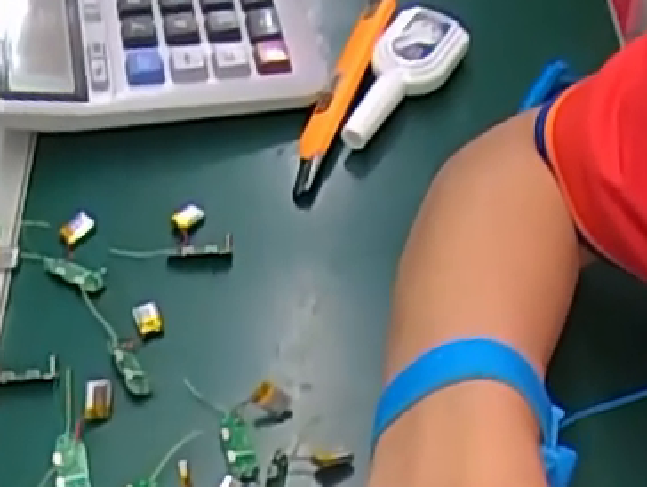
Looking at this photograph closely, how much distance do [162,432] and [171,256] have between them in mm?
82

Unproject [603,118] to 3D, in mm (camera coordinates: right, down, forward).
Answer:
(95, -43, 348)

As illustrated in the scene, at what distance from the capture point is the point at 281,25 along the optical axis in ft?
1.62

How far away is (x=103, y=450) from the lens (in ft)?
1.35

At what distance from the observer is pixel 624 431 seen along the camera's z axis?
14.36 inches

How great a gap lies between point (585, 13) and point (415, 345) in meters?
0.61

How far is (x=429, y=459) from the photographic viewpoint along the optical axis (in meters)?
0.26

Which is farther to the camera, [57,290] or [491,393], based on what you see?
[57,290]

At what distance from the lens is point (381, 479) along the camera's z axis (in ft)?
0.88

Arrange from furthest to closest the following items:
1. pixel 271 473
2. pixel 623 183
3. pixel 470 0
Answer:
pixel 470 0, pixel 271 473, pixel 623 183

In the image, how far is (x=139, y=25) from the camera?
0.51 m

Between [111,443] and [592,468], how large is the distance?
0.18m

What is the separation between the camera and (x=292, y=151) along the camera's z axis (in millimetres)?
496

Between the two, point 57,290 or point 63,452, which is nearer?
point 63,452

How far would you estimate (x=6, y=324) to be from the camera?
0.45m

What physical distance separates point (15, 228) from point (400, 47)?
0.652ft

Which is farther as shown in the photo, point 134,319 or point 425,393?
point 134,319

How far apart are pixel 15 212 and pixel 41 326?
6.0 centimetres

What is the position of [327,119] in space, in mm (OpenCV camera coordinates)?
(2, -59, 493)

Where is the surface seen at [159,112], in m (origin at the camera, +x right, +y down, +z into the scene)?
(-0.076, -0.061, 0.488)

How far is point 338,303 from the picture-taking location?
1.485 feet

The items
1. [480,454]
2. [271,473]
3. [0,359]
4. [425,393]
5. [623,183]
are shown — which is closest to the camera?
[480,454]

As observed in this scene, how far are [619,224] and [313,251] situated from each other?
0.16 meters
